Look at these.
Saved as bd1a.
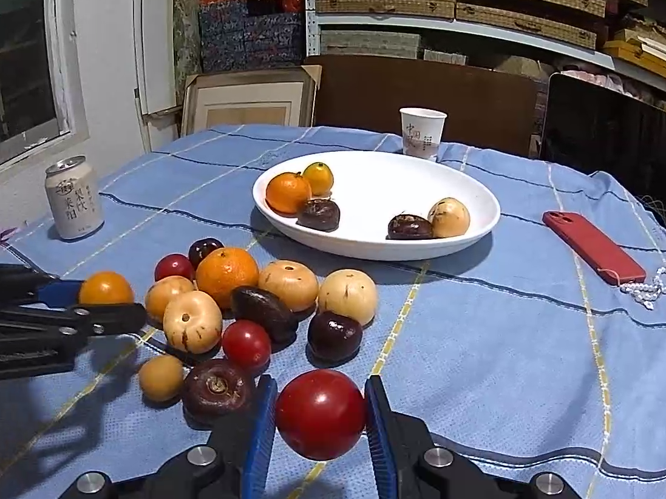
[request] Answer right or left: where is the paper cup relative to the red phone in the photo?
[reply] Left
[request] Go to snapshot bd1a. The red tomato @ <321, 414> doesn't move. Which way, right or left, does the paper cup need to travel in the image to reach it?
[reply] Left
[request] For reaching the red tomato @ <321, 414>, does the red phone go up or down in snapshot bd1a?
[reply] Down
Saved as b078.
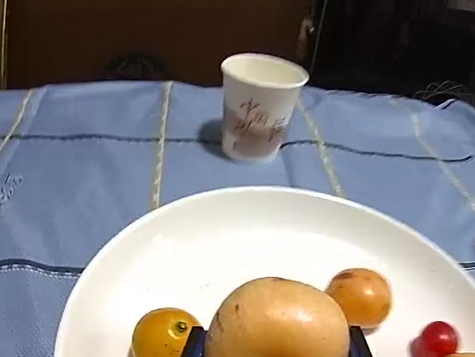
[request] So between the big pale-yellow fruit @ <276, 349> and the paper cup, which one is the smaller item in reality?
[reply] The big pale-yellow fruit
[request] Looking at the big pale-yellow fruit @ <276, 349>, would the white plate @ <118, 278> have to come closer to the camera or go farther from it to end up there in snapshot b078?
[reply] Closer
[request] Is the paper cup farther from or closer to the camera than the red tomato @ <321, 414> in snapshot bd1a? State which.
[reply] Farther
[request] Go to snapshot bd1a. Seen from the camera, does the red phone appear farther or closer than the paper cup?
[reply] Closer
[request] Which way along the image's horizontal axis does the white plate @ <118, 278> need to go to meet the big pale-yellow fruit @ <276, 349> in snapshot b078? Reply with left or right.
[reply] Right
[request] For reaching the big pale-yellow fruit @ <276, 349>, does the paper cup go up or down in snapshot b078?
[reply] Down
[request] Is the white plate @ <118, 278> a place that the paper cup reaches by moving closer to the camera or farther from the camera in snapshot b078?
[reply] Closer
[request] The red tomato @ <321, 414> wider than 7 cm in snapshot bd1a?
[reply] Nope
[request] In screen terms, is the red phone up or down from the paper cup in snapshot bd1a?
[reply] Down
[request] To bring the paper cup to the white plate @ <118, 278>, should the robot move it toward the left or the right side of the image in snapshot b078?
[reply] Left
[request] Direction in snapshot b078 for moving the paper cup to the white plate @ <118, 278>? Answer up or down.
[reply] Down
